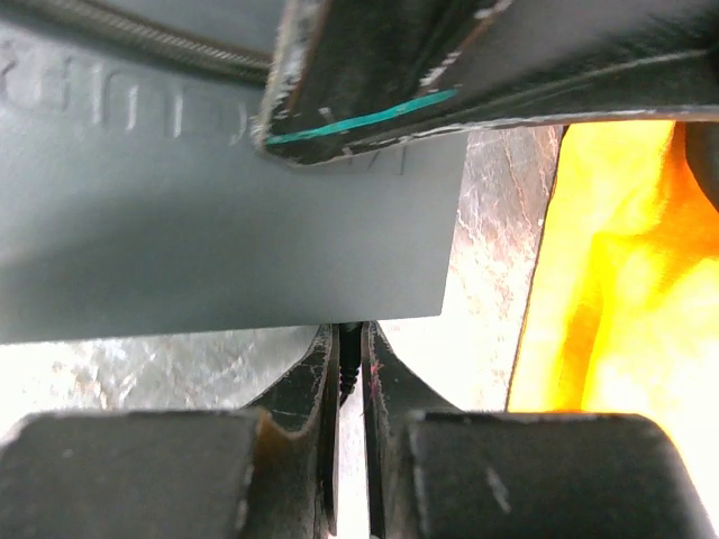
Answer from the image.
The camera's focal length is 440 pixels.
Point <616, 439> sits 3.3 centimetres from the camera.
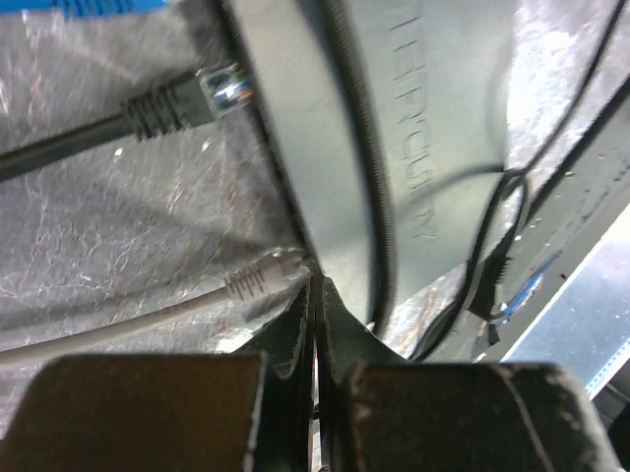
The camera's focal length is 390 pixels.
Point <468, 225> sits 19.2 centimetres from the camera.
